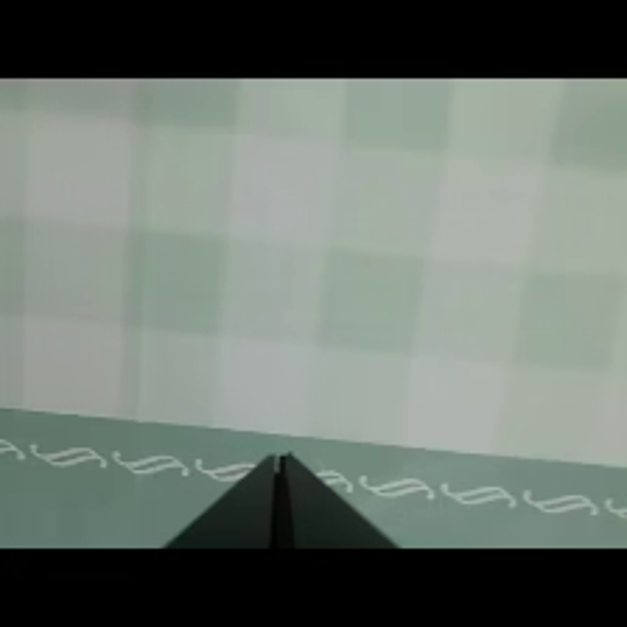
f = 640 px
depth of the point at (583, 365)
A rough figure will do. 11 inches
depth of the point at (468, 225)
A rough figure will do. 10 inches
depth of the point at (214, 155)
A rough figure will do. 10 inches
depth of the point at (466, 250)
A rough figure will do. 10 inches
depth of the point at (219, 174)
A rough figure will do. 10 inches
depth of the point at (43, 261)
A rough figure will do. 11 inches
